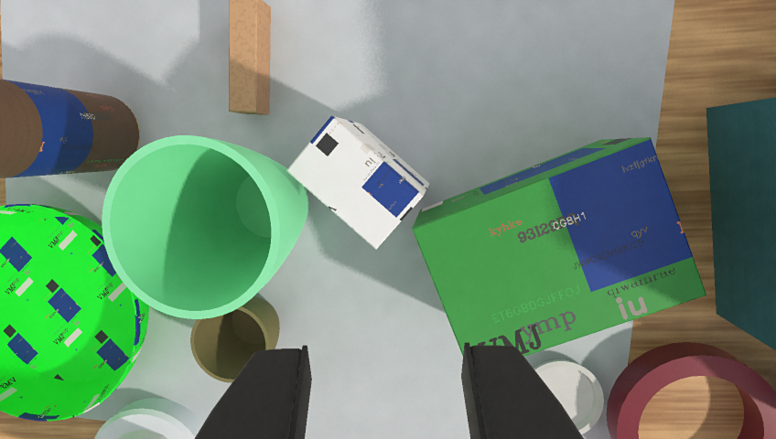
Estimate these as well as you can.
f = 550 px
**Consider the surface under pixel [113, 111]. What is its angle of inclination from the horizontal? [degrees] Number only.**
90

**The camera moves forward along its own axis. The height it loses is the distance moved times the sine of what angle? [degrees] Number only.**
80

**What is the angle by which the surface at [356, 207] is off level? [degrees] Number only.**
0

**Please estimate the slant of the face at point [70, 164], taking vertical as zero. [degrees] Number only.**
0

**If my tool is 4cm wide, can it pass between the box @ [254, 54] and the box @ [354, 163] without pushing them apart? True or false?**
True.

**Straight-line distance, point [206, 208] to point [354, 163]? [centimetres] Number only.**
13

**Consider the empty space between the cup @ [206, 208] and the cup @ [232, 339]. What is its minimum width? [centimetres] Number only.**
2

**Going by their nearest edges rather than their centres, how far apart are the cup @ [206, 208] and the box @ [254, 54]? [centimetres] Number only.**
3

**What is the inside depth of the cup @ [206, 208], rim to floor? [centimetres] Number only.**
12

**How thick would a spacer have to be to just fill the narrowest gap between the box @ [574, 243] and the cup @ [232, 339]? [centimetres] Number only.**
11

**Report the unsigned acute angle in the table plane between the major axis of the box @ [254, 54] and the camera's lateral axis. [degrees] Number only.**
88

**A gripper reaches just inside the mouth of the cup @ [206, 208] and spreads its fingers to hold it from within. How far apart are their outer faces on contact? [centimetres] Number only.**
8

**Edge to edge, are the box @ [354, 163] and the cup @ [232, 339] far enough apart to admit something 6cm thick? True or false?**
True.

